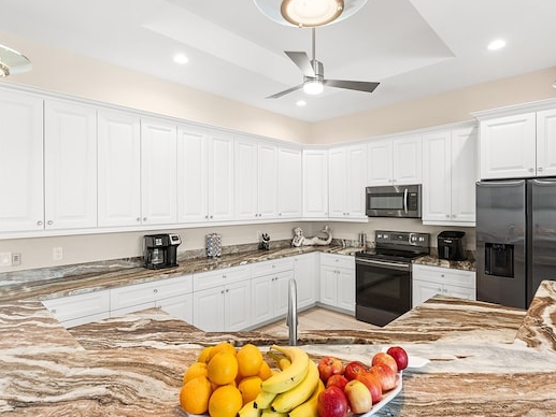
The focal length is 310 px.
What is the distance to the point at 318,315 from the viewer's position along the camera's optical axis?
455cm

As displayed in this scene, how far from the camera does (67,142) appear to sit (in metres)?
2.81

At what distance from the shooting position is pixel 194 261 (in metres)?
3.82

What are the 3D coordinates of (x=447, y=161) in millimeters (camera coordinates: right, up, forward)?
(2083, 572, 3739)

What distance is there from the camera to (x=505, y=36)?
2.61 meters

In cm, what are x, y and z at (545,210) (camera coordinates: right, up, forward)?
(242, -1, 272)

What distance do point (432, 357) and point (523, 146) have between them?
2777 millimetres

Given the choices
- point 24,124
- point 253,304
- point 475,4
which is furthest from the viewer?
point 253,304

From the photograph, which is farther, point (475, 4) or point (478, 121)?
point (478, 121)

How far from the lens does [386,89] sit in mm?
3984

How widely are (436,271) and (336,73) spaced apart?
269 centimetres

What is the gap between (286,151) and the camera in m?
4.81

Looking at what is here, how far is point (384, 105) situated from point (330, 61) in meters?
1.41

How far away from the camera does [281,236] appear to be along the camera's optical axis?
202 inches

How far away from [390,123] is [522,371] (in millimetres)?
4080

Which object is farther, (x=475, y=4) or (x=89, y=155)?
(x=89, y=155)

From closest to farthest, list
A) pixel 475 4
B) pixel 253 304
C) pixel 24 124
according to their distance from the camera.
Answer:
pixel 475 4, pixel 24 124, pixel 253 304

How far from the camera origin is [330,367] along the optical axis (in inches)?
34.9

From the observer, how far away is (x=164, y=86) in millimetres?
3738

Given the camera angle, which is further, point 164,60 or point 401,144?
point 401,144

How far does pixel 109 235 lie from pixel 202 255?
1.15 metres

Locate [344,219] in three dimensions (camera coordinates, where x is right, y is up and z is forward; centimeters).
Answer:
(104, -17, 480)

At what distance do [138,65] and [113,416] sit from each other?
11.1 ft
